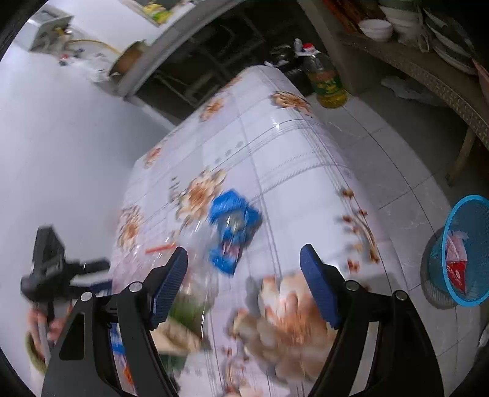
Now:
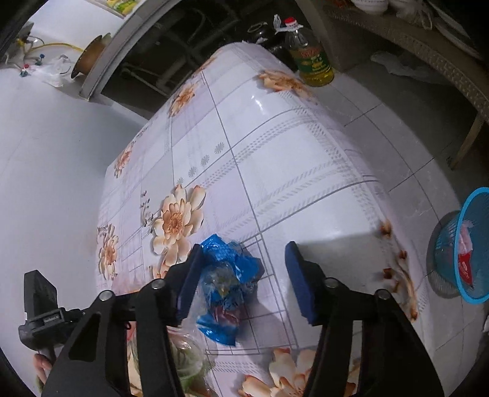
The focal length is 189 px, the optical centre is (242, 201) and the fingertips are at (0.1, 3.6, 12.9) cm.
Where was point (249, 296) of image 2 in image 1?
[249, 237]
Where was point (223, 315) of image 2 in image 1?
[229, 248]
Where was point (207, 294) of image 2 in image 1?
[222, 231]
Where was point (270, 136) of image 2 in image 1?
[275, 136]
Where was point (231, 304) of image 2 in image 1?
[237, 241]
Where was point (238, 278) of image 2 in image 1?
[245, 221]
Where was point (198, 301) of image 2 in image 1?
[212, 238]
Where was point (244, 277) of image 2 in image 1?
[249, 221]
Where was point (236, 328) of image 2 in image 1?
[236, 260]
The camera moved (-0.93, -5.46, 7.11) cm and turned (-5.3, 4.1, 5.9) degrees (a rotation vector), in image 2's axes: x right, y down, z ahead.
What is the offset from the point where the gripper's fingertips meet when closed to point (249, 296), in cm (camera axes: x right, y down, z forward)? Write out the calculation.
Match in image 1: (249, 237)
Lens distortion: too large to triangulate
Estimated depth ≈ 13.7 cm
Right of the camera ≈ 0.6 cm
Down from the camera ≈ 7.5 cm
From the fingertips = (right, down, depth) - fingertips = (0.6, 7.5, 13.7) - (0.1, 3.6, 12.9) = (0.5, 3.9, 0.8) cm
Between the fingers? no
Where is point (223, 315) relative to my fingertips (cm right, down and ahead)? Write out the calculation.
Match in image 1: (229, 248)
Lens distortion: too large to triangulate
Estimated depth ≈ 12.3 cm
Right of the camera ≈ -1.4 cm
Down from the camera ≈ 8.6 cm
From the fingertips = (right, down, depth) - fingertips = (-1.4, 8.6, 12.3) - (0.1, 3.6, 12.9) = (-1.5, 5.0, -0.6) cm
Between the fingers? no
